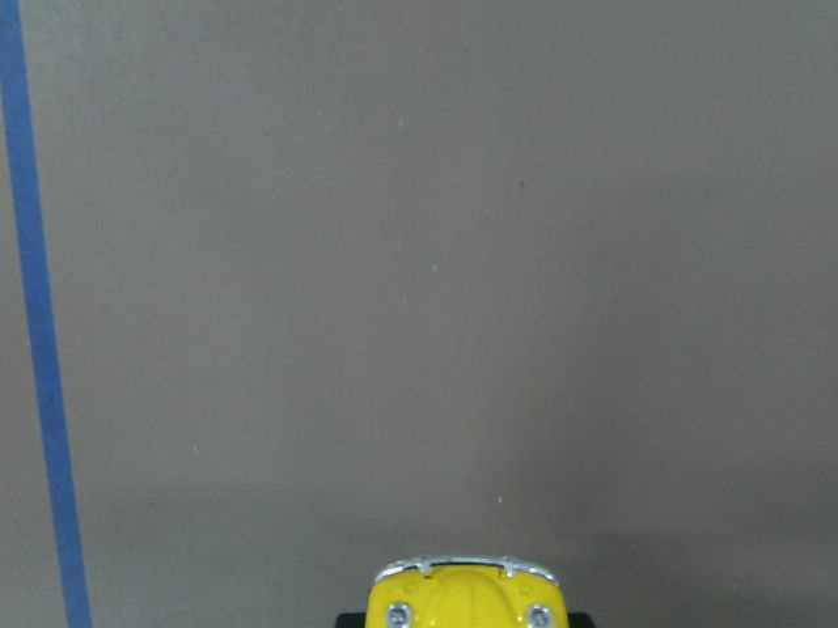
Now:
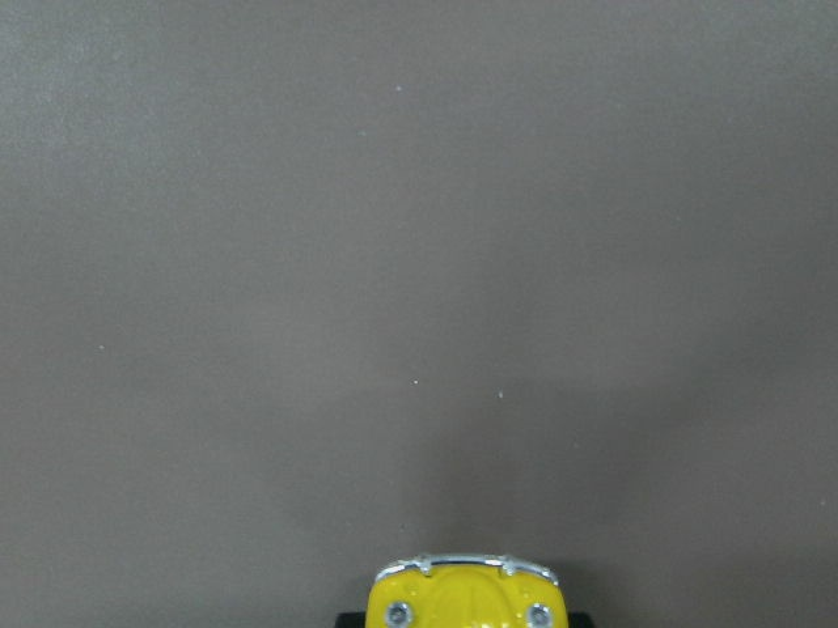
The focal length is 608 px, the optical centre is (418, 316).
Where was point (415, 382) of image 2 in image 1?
[426, 446]
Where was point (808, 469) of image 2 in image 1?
[736, 523]
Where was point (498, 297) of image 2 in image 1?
[497, 382]
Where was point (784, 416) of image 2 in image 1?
[721, 483]
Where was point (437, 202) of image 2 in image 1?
[450, 302]
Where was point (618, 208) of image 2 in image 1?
[600, 314]
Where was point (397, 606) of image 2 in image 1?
moved
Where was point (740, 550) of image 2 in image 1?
[677, 582]
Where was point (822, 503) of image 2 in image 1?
[745, 549]
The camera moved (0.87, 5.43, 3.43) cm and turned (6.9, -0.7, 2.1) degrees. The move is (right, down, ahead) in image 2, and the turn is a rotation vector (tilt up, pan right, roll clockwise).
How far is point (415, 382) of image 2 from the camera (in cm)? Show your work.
Match in image 1: (426, 446)
Lens distortion: small
Corrected for the turn = (426, 446) rotated by (-6.9, 0.7, -2.1) degrees = (440, 524)
Shift in y = 524 - 382 = 142 px
Pixels from centre = 524 - 316 = 208 px
Depth = (focal length * move down - pixels from centre * move ahead) / shift = (608 * 5.43 - 208 * 3.43) / 142 = (3301.44 - 713.44) / 142 = 2588 / 142 = 18.2 cm
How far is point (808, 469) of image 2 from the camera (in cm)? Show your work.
Match in image 1: (736, 523)
Lens distortion: small
Corrected for the turn = (736, 523) rotated by (-6.9, 0.7, -2.1) degrees = (771, 597)
Shift in y = 597 - 469 = 128 px
Pixels from centre = 597 - 316 = 281 px
Depth = (focal length * move down - pixels from centre * move ahead) / shift = (608 * 5.43 - 281 * 3.43) / 128 = (3301.44 - 963.83) / 128 = 2337.61 / 128 = 18.3 cm
